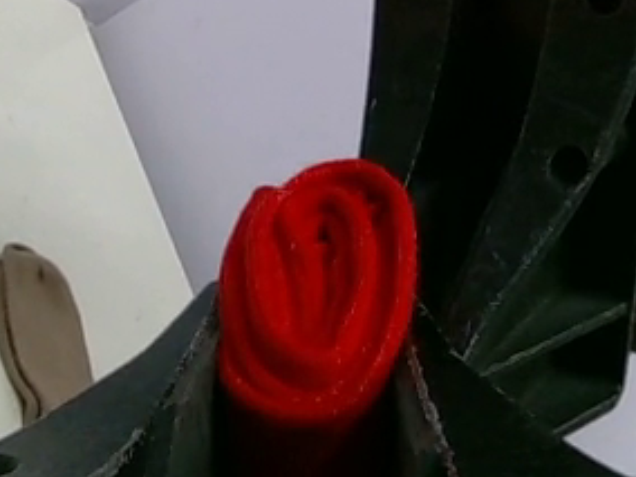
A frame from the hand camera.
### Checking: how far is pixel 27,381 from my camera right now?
52.6 centimetres

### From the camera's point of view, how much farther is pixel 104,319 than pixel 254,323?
53.8 centimetres

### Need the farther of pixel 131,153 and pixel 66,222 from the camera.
pixel 131,153

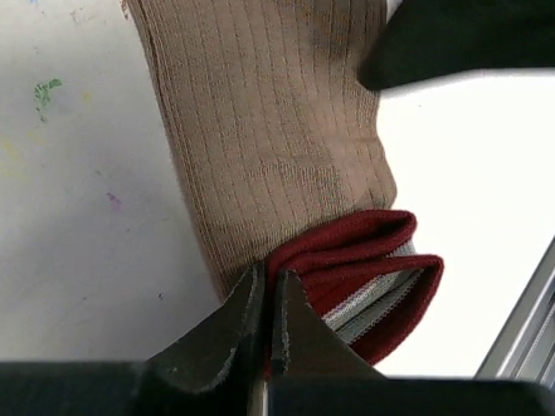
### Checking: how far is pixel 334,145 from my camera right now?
16.6 centimetres

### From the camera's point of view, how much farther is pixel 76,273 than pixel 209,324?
2.5 centimetres

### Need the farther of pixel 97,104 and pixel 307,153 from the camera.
pixel 307,153

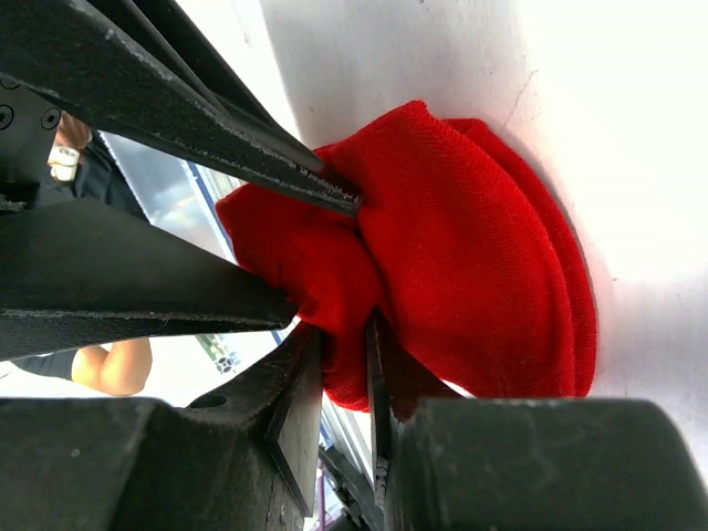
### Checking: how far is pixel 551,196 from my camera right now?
7.8 centimetres

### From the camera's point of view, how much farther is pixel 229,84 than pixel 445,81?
2.1 centimetres

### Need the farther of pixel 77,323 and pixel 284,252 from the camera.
pixel 284,252

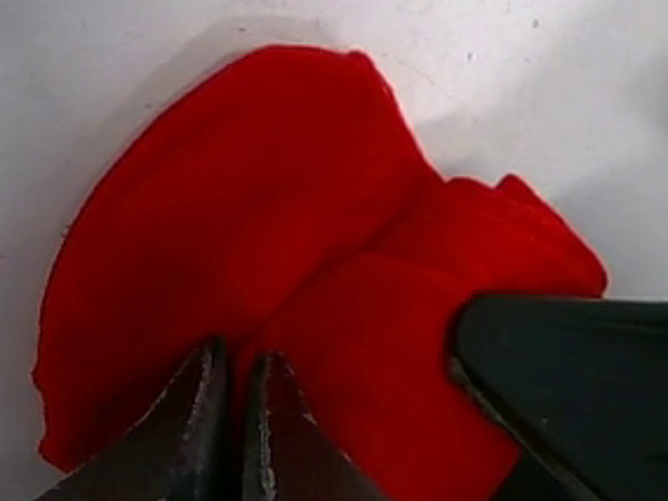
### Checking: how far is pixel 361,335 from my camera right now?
14.7 centimetres

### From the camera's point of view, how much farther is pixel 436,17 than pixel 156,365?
3.0 centimetres

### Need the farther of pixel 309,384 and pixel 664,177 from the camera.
pixel 664,177

